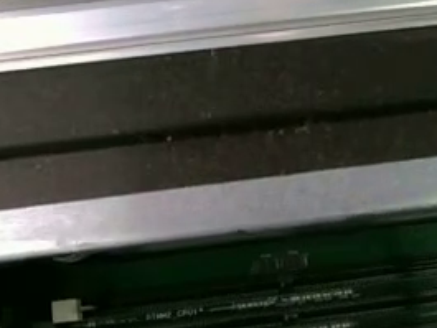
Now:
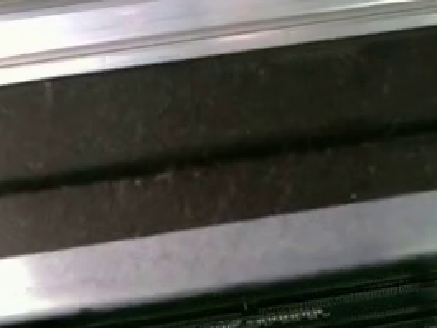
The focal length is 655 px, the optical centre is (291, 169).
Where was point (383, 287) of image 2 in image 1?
[410, 270]
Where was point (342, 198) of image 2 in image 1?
out of view
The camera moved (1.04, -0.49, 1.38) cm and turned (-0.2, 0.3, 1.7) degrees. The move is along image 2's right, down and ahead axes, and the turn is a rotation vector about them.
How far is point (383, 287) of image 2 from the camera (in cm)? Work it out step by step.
Match in image 1: (410, 270)
Lens distortion: small
Without the rotation = (410, 270) rotated by (0.2, -0.3, -1.7) degrees = (409, 264)
Shift in x = 409 - 383 = 26 px
Pixels from centre = 409 - 291 = 118 px
Depth = (focal length × move right - pixels from centre × move ahead) / shift = (655 × 1.04 - 118 × 1.38) / 26 = (681.2 - 162.84) / 26 = 518.36 / 26 = 19.9 cm
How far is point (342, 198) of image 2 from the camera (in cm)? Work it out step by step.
Match in image 1: out of view, so can't triangulate
Depth by eye ≈ 5.2 cm
